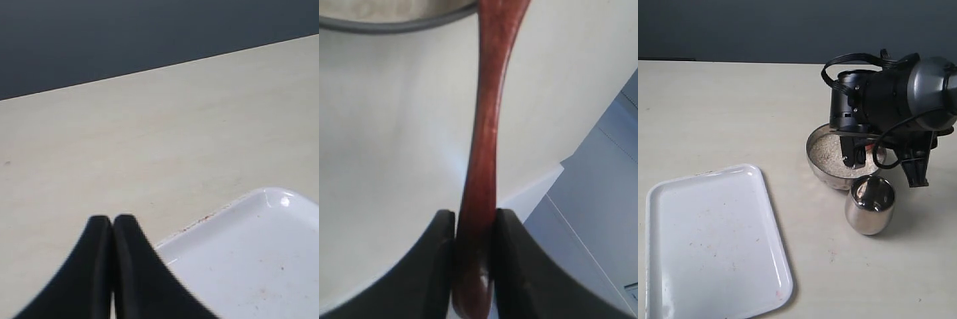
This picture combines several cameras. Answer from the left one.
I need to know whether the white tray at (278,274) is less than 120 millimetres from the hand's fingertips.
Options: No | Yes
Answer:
No
